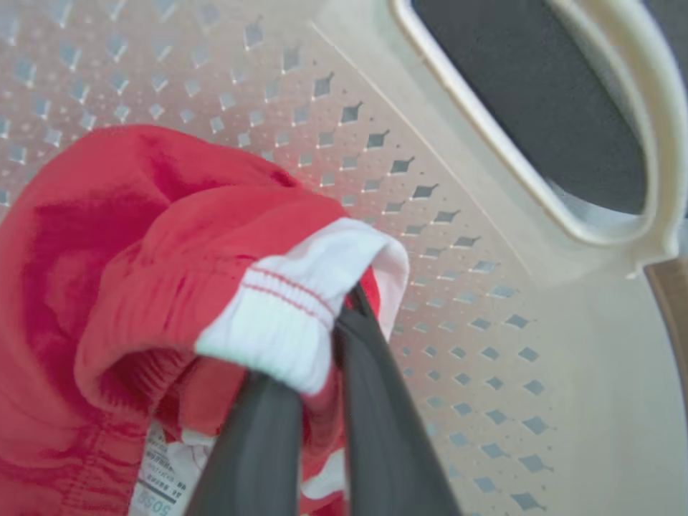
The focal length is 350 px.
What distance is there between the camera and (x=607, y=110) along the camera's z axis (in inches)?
8.70

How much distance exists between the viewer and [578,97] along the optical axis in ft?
0.73

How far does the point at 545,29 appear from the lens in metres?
0.20

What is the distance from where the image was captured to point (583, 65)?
0.21 meters

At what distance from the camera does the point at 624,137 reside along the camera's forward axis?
228mm

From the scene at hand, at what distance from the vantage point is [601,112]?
22.4 centimetres

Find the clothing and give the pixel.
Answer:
(103, 272)
